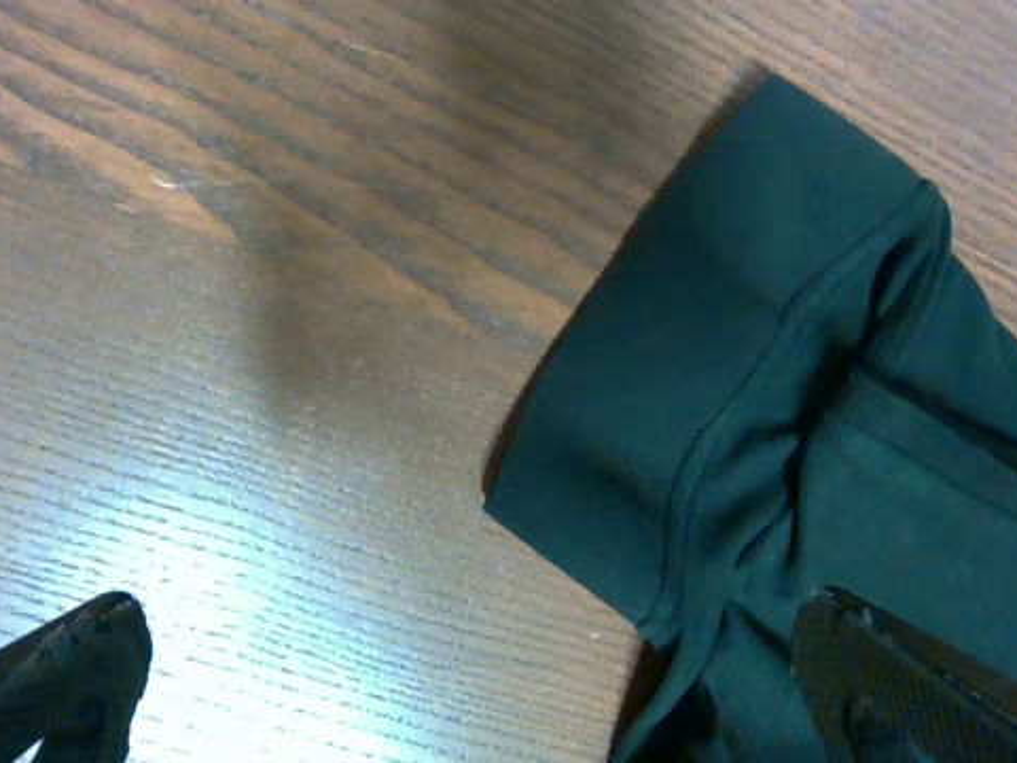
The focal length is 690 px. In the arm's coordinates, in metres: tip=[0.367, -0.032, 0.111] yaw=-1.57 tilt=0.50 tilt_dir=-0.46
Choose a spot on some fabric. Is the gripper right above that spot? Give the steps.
Fabric: pixel (799, 431)
Spot straight below the gripper: (377, 485)
Error right in the picture ≈ 0.148 m
Error up in the picture ≈ 0.016 m
Picture right, in the arm's axes = (cos(yaw), sin(yaw)) = (cos(-1.57), sin(-1.57)) = (0.001, -1.000)
Picture up, in the arm's axes = (-sin(yaw), cos(yaw)) = (1.000, 0.001)
Move = error right × picture right + error up × picture up = 0.148 × (0.001, -1.000) + 0.016 × (1.000, 0.001) = (0.016, -0.148) m
Target = tip + move = (0.367, -0.032) + (0.016, -0.148) = (0.383, -0.180) m
Distance to move = √(0.016² + (-0.148)²) = 0.149 m
Lined up (within 0.02 m)? 0.149 ≥ 0.02, so no
